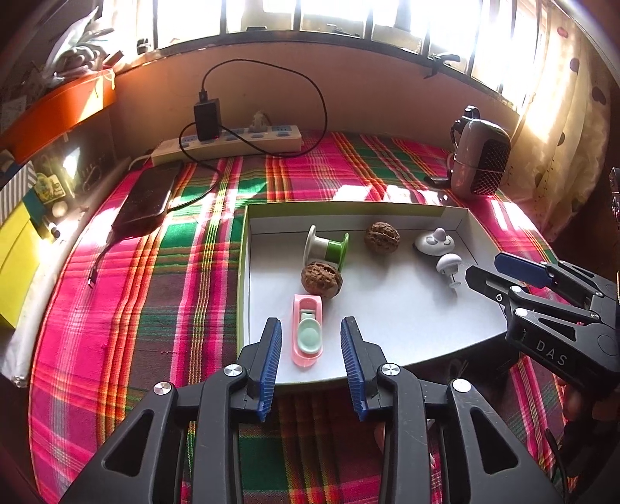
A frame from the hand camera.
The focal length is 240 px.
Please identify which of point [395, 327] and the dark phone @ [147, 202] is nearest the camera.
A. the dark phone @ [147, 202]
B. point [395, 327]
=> B
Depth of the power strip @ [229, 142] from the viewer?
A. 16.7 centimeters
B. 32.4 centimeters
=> B
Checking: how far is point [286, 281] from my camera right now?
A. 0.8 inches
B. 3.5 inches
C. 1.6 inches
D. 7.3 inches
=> D
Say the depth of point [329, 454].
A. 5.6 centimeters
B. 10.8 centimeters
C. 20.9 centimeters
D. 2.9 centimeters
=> B
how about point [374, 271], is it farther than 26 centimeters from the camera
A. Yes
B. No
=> B
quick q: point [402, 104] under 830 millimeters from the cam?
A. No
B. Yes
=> B
